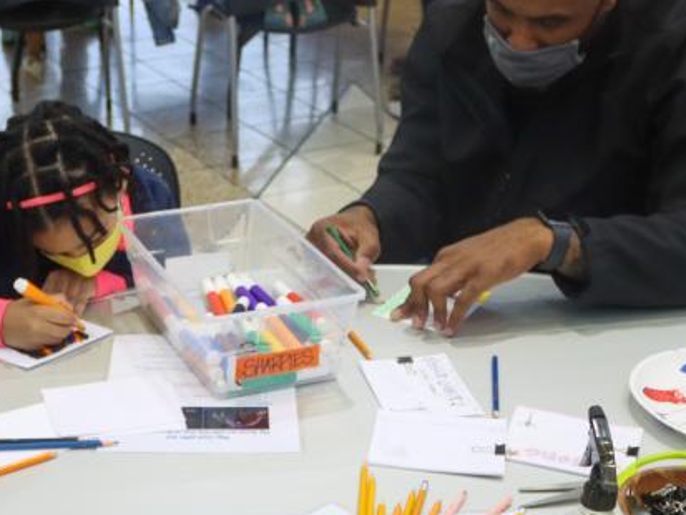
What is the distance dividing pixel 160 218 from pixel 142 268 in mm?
95

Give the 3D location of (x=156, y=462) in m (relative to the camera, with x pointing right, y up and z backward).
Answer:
(-0.23, -0.25, -1.58)

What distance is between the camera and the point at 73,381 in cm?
177

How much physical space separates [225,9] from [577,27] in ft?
9.13

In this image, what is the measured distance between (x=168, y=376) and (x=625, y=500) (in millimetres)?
639

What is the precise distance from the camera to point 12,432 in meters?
1.63

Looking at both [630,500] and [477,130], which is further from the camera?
[477,130]

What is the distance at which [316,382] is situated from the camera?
1.79 m

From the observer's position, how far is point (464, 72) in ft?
7.74

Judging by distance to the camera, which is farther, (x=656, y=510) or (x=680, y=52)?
(x=680, y=52)

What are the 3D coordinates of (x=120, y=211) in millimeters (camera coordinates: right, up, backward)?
(-354, 73, -2042)

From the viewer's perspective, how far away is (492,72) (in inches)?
92.1

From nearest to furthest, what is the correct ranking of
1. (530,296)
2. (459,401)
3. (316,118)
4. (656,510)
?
(656,510) < (459,401) < (530,296) < (316,118)

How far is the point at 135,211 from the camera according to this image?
223 cm

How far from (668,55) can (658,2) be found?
0.10 meters

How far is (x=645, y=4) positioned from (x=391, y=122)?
3.12 meters

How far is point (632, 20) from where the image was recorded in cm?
224

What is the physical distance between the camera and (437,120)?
2.44 metres

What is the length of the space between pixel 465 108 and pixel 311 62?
386cm

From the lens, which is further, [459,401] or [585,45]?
[585,45]

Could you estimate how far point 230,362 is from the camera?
1.72 metres

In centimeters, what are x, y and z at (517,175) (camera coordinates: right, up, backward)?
(30, 14, -238)

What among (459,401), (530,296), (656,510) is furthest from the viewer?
(530,296)
